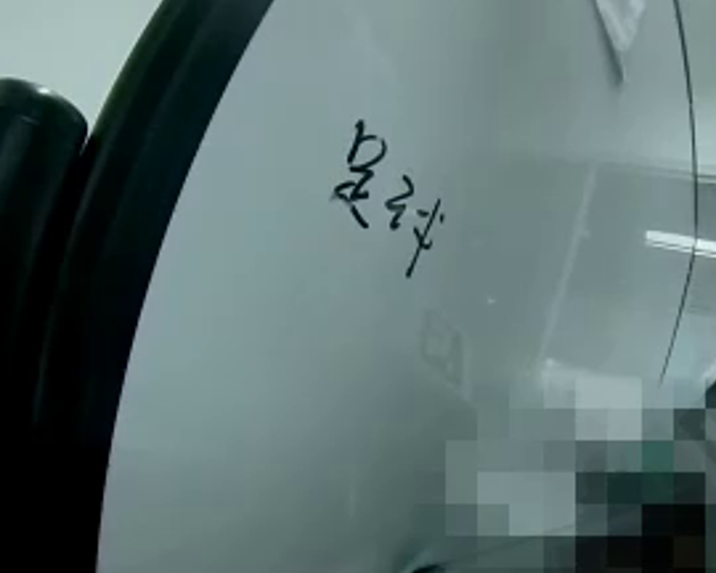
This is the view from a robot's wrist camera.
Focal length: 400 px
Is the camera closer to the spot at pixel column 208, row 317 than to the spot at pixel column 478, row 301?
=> yes
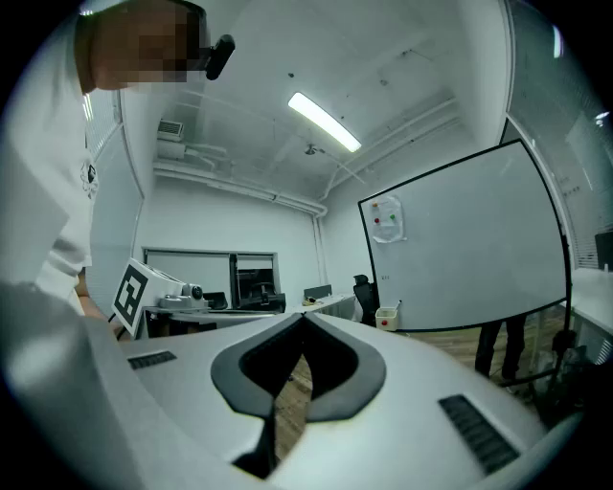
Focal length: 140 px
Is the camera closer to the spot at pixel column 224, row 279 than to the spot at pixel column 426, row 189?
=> no
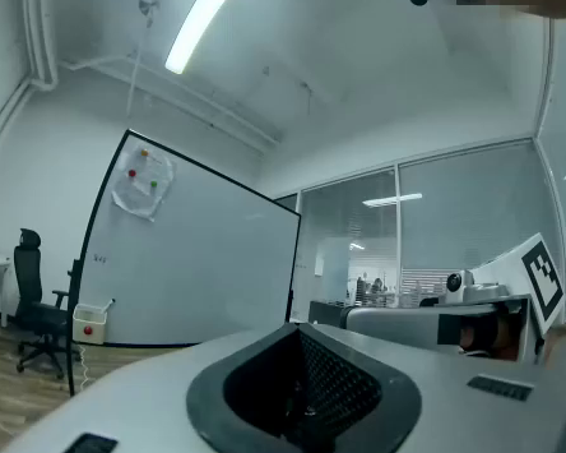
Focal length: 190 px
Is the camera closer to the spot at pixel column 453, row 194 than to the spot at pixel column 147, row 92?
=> yes
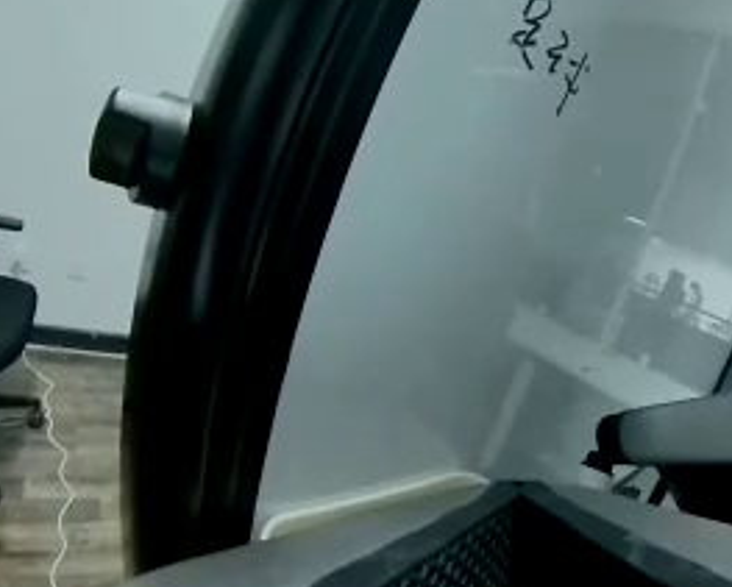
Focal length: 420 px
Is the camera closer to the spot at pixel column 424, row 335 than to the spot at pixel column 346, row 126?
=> no
